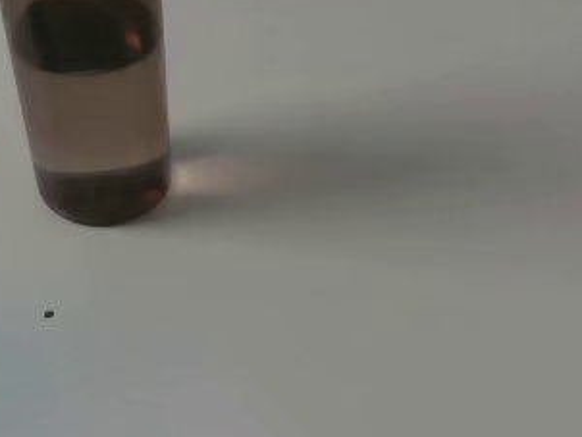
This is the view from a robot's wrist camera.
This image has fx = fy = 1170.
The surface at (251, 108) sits 55.6 cm from the camera.
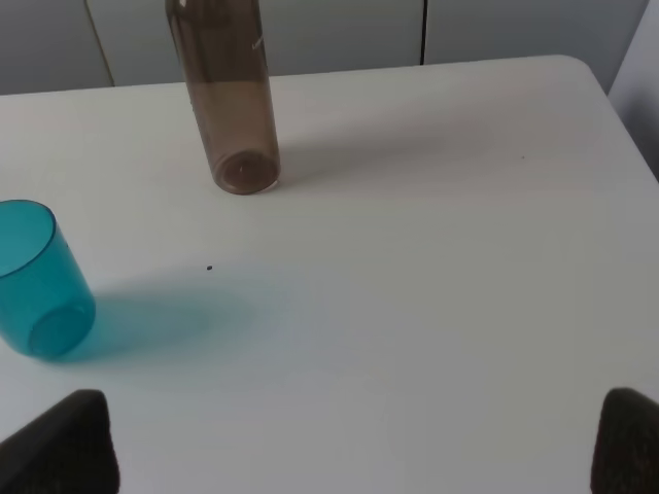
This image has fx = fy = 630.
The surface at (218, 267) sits 47.0 cm from the camera.
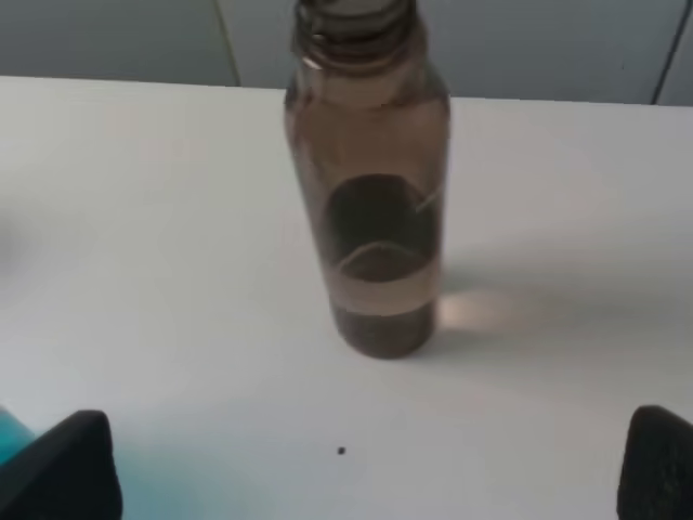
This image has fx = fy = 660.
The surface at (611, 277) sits 39.8 cm from the camera.
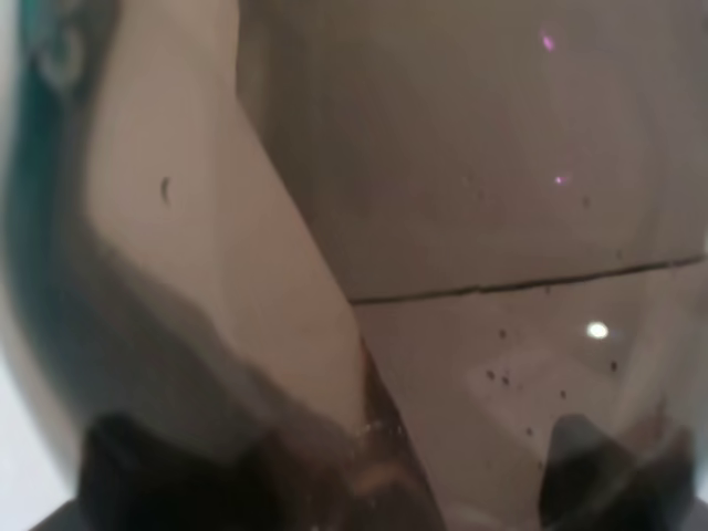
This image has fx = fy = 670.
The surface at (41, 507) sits 21.8 cm from the camera.
